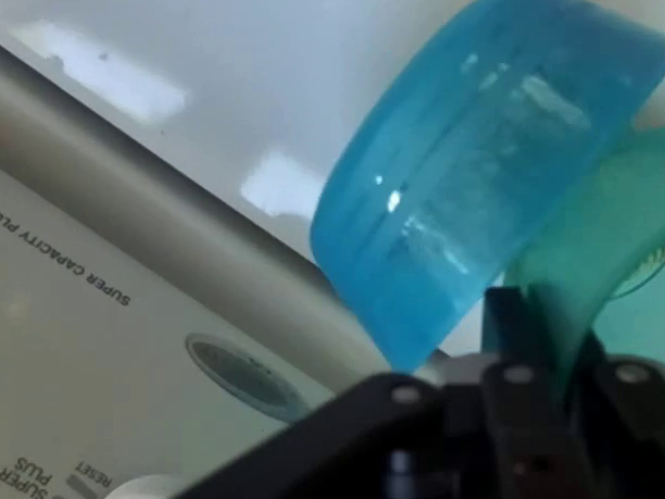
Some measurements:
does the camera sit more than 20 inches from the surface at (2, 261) no
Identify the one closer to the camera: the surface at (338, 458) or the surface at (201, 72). surface at (338, 458)
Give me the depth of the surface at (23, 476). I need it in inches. 8.6
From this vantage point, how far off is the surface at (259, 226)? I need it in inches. 11.8
